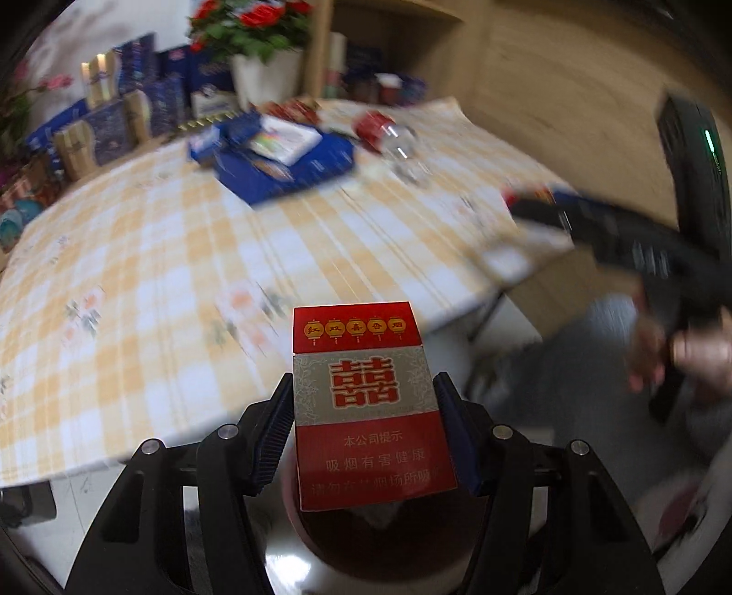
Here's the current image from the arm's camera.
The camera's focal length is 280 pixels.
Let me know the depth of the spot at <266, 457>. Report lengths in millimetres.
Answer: It's 74 millimetres away.
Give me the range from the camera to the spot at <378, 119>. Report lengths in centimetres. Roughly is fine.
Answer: About 37 centimetres from the camera.
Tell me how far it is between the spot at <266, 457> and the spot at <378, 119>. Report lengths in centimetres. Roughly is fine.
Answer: approx 45 centimetres
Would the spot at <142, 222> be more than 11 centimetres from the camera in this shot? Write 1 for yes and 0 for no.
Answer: 1
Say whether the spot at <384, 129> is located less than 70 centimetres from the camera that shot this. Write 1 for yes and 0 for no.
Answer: 1
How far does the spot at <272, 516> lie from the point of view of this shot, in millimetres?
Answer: Depth: 461 millimetres.
